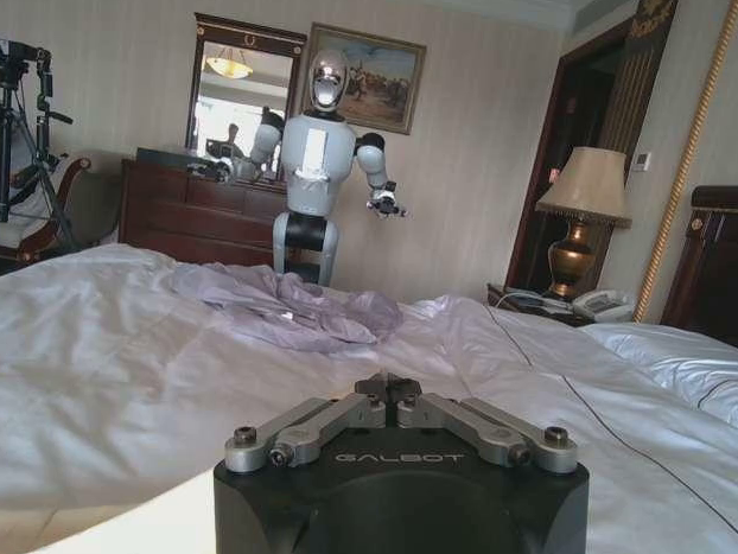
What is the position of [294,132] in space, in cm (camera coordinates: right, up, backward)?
(-28.3, 55.3, -177.2)

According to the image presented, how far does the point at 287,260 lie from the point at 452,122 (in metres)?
1.87

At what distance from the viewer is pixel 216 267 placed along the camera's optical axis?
1.24 meters

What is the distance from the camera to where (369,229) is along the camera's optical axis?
137.09 inches

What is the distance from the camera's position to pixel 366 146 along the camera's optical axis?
1828 millimetres

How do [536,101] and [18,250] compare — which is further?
[536,101]

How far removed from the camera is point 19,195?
8.236ft

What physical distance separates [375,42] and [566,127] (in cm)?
146.5

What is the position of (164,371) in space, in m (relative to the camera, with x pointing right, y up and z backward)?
(-0.326, -0.151, -0.732)

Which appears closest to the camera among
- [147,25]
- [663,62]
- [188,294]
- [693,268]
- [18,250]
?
[188,294]

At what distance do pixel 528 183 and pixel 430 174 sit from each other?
2.424 ft

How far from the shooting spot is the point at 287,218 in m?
1.94

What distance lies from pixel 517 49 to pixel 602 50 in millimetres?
651

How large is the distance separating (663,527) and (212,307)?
941 millimetres

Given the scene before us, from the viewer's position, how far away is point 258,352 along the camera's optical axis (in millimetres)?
895

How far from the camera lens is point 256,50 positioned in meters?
3.14

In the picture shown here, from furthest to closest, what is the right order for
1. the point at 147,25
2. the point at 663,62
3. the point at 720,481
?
the point at 147,25 → the point at 663,62 → the point at 720,481

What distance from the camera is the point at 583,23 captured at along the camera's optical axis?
3.06m

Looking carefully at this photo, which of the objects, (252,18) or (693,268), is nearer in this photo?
(693,268)

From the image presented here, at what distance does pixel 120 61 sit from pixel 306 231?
227.8 centimetres

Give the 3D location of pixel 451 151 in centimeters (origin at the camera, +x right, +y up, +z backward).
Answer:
(60.1, 91.8, -340.6)

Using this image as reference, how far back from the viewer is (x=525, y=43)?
328.9 cm

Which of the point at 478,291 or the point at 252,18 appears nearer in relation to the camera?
the point at 252,18
